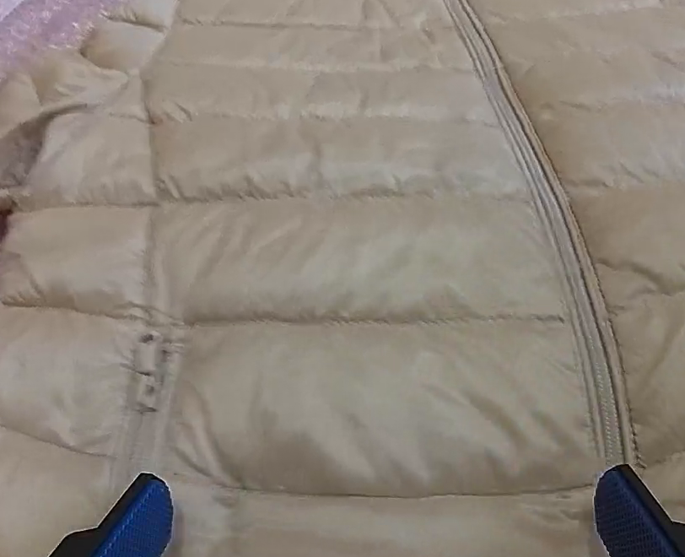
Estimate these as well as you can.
### Could you tell me how far apart the point at <151, 191> and the point at <364, 433> really are?
about 122 mm

### How far away from the viewer does the point at <151, 191> sit?
about 182 mm

### Is the point at <334, 497> or is the point at <536, 150> the farther one from the camera?
the point at <536, 150>

### Tell which is farther away: the point at <220, 81> or the point at <18, 293>.
the point at <220, 81>

### I want to know how far the point at <364, 433> is from the camera.
about 118 mm

### Work out how far the point at <474, 467> is from the camera's viewpoint.
about 110 mm

### distance from the point at <18, 293> to the point at <474, 467>?
about 166 mm

